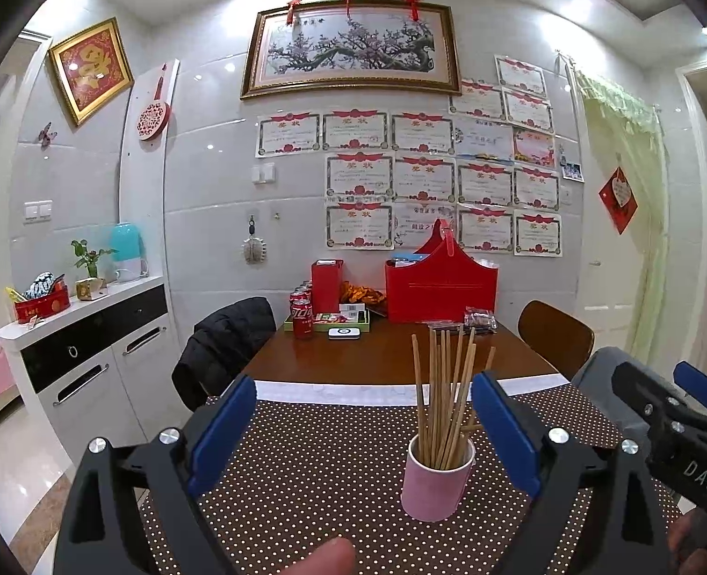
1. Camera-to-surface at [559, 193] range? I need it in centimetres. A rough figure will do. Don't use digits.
One hundred seven centimetres.
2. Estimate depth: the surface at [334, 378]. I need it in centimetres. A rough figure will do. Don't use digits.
Sixty-six centimetres.
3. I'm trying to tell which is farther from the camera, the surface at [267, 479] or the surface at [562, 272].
The surface at [562, 272].
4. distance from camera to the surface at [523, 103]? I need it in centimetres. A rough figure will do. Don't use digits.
Ninety-nine centimetres.
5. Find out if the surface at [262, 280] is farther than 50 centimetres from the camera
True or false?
True.
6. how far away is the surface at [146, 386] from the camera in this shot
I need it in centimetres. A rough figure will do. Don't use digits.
One hundred three centimetres.
